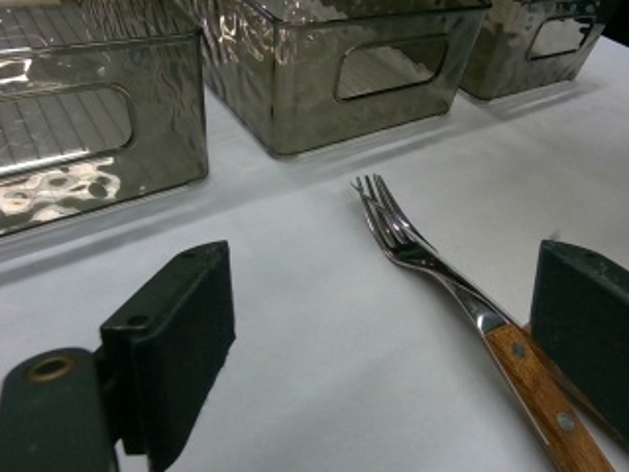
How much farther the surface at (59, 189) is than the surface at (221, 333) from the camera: 9.4 centimeters.
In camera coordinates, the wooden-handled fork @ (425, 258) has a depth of 19.4 centimeters.
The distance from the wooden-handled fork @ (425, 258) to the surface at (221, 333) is 12.5 centimeters.
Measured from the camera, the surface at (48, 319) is 16.6 centimeters away.
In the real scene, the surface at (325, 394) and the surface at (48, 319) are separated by 10.6 centimeters, point to point.
